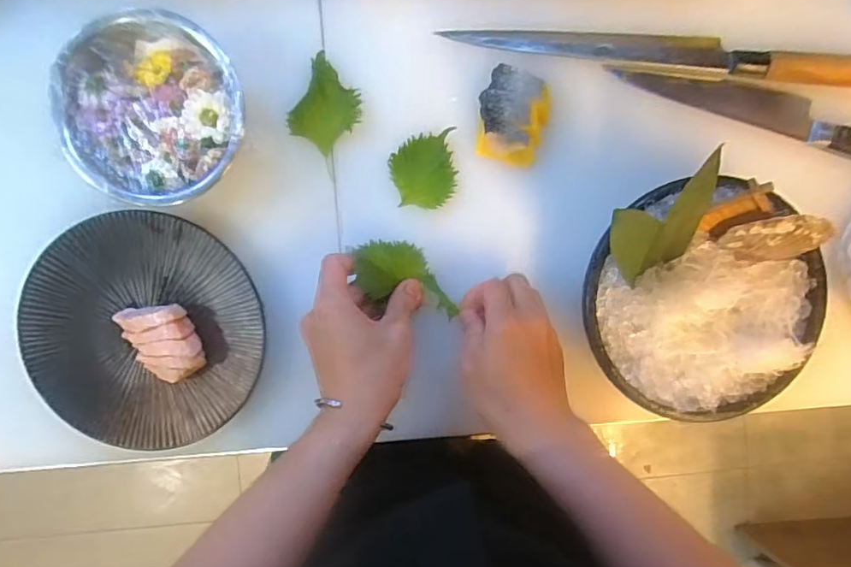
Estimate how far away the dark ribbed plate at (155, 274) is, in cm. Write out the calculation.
Opposite edges: (16, 329), (265, 329)
Actual size ≈ 21.3 cm
Size in pixels = 265 - 16 = 249 px
Focal length ≈ 530 px
Depth = focal length · actual size / size in pixels = 530 · 21.3 / 249 = 45.3 cm
